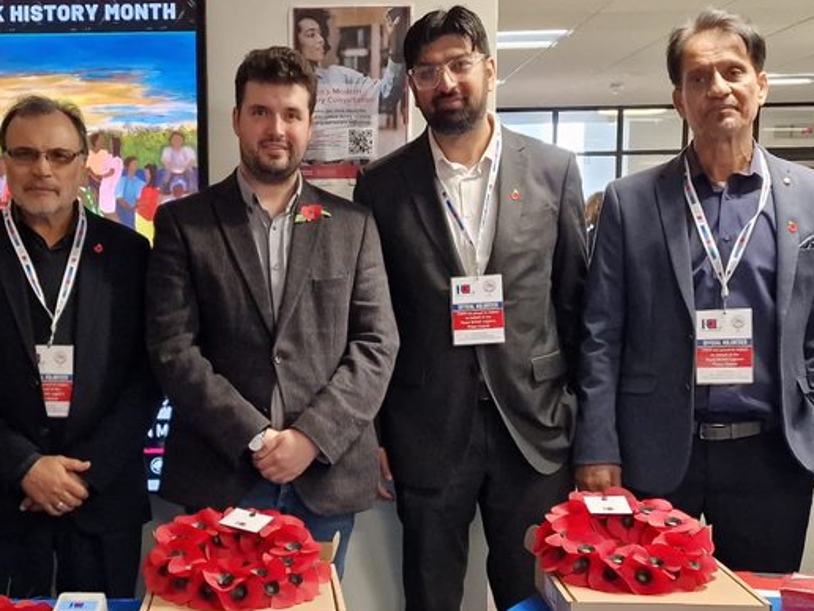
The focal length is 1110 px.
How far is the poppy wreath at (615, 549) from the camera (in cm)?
184.9
